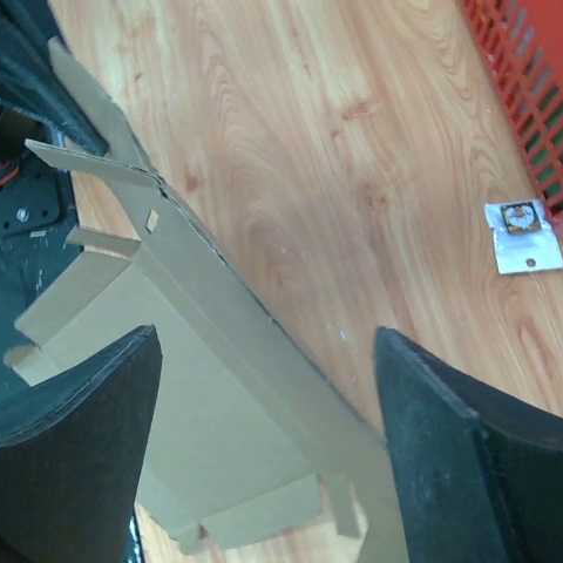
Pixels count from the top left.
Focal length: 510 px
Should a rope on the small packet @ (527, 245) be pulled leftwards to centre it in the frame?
Yes.
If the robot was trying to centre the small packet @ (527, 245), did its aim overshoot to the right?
No.
